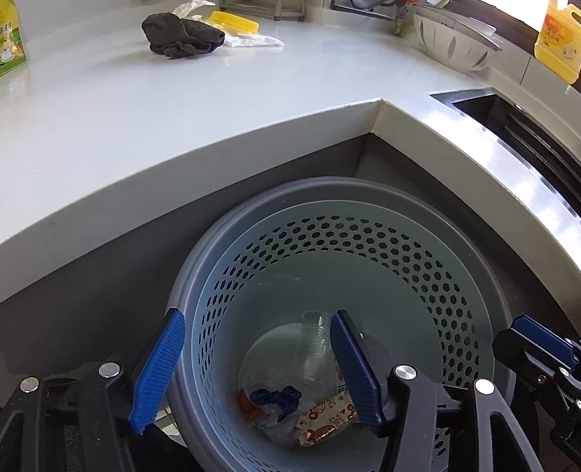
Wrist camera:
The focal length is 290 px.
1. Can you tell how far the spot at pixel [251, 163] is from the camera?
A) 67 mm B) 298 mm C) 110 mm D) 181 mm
D)
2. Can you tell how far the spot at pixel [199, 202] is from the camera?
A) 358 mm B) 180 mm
B)
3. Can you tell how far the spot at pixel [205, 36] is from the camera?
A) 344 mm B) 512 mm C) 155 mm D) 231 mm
D)
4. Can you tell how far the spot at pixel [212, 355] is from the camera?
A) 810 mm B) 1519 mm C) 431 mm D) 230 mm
D)
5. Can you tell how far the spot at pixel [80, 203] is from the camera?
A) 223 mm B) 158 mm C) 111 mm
C)
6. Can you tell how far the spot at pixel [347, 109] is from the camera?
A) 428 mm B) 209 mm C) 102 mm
B)
